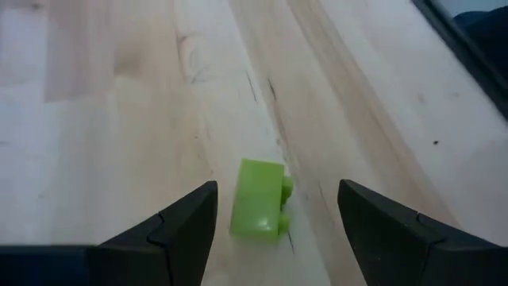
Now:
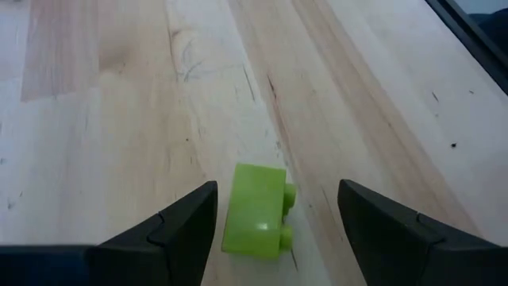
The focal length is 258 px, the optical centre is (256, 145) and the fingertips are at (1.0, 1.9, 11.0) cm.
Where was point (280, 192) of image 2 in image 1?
[279, 184]
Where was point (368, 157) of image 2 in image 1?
[359, 153]
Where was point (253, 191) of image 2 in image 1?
[256, 184]
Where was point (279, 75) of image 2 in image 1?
[278, 78]
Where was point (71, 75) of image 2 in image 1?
[88, 79]
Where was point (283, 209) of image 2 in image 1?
[282, 199]
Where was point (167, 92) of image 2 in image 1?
[176, 94]
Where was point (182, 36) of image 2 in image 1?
[189, 42]
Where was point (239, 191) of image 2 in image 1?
[244, 183]
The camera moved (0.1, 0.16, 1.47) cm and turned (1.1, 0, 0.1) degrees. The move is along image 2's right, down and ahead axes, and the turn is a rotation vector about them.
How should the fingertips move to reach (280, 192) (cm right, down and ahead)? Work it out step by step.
Match in image 1: (279, 184)
Lens distortion: small
Corrected for the turn = (279, 184) rotated by (-1.1, 0, -0.1) degrees = (279, 189)
Parallax in y = 189 - 192 = -3 px, too small to triangulate
Estimated depth ≈ 9.4 cm
Right of the camera = (x - centre x) * depth / focal length = (280 - 256) * 9.4 / 258 = 0.9 cm
Down from the camera = (y - centre y) * depth / focal length = (192 - 145) * 9.4 / 258 = 1.7 cm
From the fingertips = (right, down, depth) - fingertips = (0.9, 1.7, 9.4) - (1.0, 1.9, 11.0) = (-0.1, -0.2, -1.6) cm
Would the fingertips close on that exact spot? yes
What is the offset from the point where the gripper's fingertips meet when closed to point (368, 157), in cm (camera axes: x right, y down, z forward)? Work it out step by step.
Match in image 1: (359, 153)
Lens distortion: small
Corrected for the turn = (359, 153) rotated by (-1.1, 0, -0.1) degrees = (359, 158)
Parallax in x = 359 - 368 = -9 px, too small to triangulate
Estimated depth ≈ 13.4 cm
Right of the camera = (x - centre x) * depth / focal length = (368 - 256) * 13.4 / 258 = 5.8 cm
Down from the camera = (y - centre y) * depth / focal length = (157 - 145) * 13.4 / 258 = 0.6 cm
From the fingertips = (right, down, depth) - fingertips = (5.8, 0.6, 13.4) - (1.0, 1.9, 11.0) = (4.8, -1.3, 2.4) cm
Would the fingertips close on that exact spot? no
